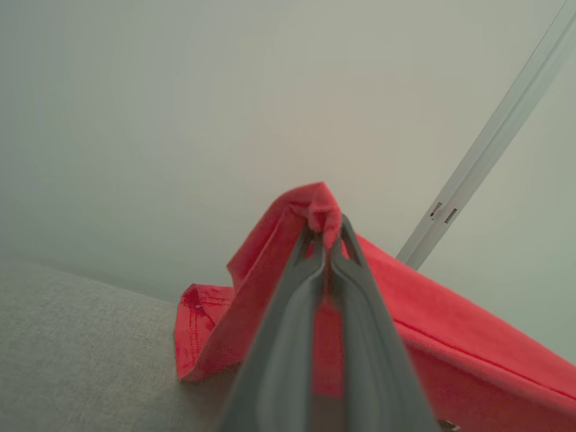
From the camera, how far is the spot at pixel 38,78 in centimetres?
42.5 cm
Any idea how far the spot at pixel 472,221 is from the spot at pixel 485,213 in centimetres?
3.0 cm
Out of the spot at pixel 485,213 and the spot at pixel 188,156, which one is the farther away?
the spot at pixel 485,213
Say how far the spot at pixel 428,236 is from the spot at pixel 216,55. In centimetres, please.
50.0 cm
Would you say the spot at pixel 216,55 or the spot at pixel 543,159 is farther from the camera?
the spot at pixel 543,159
